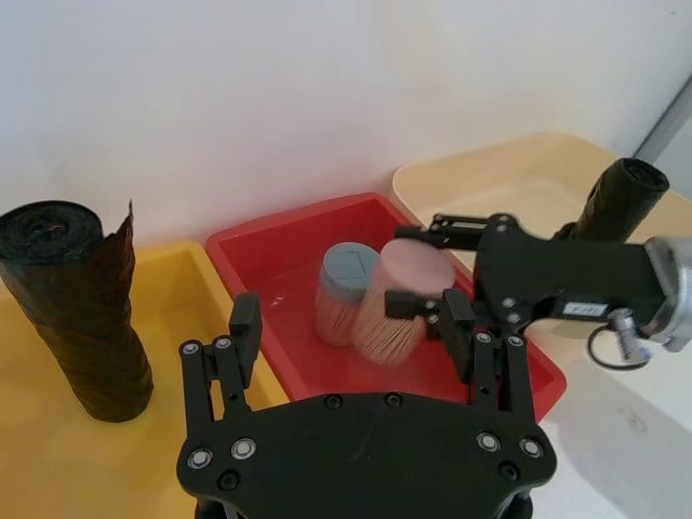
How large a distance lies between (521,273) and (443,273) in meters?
0.058

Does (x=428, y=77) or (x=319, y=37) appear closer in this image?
(x=319, y=37)

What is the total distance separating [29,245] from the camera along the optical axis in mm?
189

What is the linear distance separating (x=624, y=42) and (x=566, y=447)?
51.9 centimetres

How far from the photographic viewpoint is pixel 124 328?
9.75 inches

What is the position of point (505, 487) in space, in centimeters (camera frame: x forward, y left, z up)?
(9.6, -3.7, -5.2)

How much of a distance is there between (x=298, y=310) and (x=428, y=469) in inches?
12.19

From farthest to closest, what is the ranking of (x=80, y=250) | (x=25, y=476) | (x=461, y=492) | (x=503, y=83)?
(x=503, y=83), (x=25, y=476), (x=80, y=250), (x=461, y=492)

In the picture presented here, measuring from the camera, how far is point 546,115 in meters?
0.571

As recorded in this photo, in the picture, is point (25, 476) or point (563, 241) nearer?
point (563, 241)

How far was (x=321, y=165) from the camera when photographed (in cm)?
40.0

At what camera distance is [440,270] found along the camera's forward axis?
27.4 cm

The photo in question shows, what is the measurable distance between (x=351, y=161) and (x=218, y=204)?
138 millimetres

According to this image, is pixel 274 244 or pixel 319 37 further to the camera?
pixel 274 244

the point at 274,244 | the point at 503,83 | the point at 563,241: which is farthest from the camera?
the point at 503,83

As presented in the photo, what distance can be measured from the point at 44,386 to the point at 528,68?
553mm

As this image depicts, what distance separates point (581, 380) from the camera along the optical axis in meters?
0.414

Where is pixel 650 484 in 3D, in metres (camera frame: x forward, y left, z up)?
(0.352, -0.255, -0.187)

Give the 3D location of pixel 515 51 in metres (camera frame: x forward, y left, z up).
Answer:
(0.448, -0.181, 0.223)

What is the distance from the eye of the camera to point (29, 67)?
0.728 ft

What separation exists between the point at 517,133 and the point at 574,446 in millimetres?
385

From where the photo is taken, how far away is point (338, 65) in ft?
1.103

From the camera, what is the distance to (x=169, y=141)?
0.970 ft
